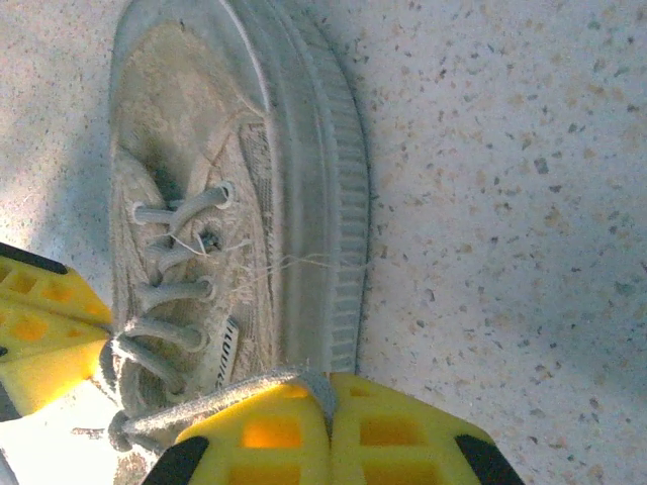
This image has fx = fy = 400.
Give me the range from the camera to the point at column 592, row 404.
109 millimeters
Give me the range from the camera to the point at column 273, row 441.
72 millimeters
Give me the range from the camera to the point at column 176, row 340.
123 millimeters
Give me the range from the camera to the point at column 384, row 220.
143 millimeters
Give me the range from the camera to the point at column 381, row 212.
143 millimeters
Give me the range from the camera to the point at column 579, row 73.
111 millimeters
The point at column 263, row 255 is less than 60 millimeters from camera, true? Answer yes or no.
no
how far the point at column 384, row 220 from the point at column 263, row 255
50 millimeters
